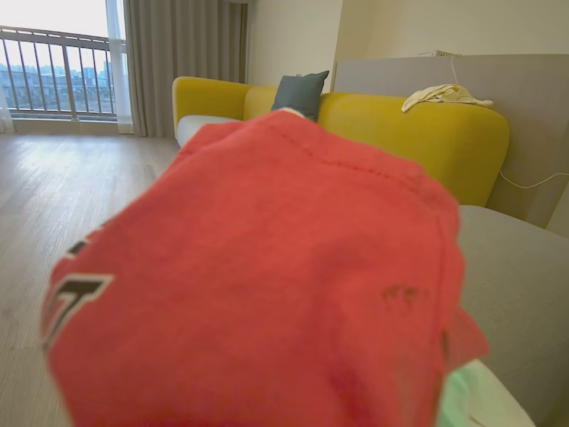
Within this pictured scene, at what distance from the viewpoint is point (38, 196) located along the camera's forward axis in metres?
1.542

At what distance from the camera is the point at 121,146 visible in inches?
107.81

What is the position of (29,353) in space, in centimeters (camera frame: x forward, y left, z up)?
(69.2, 59.6, -32.8)

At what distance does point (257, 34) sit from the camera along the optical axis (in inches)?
126.94

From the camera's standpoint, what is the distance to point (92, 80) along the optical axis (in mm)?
3091

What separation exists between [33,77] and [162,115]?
1190 mm

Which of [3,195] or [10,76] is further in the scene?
[10,76]

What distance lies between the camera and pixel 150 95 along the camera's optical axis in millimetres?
3227

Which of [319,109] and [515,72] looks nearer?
[515,72]

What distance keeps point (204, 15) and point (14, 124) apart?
218.6 centimetres

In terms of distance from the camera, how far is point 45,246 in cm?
111.6

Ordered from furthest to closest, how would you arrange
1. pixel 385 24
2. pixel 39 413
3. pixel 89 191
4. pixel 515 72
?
pixel 385 24, pixel 89 191, pixel 515 72, pixel 39 413

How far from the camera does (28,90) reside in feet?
9.461

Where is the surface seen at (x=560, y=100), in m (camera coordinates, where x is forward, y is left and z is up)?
(0.919, -0.939, 0.386)

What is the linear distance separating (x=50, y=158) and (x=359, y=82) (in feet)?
7.371

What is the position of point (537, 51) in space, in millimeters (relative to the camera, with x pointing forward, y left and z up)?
(1217, -1139, 729)

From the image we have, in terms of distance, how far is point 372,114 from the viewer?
134.6cm

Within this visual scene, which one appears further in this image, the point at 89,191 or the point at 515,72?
the point at 89,191

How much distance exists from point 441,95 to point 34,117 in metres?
3.582

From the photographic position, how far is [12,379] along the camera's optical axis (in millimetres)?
629

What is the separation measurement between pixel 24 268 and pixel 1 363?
1.397 ft

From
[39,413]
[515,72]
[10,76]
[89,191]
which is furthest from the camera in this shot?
[10,76]

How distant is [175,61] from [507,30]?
120.75 inches
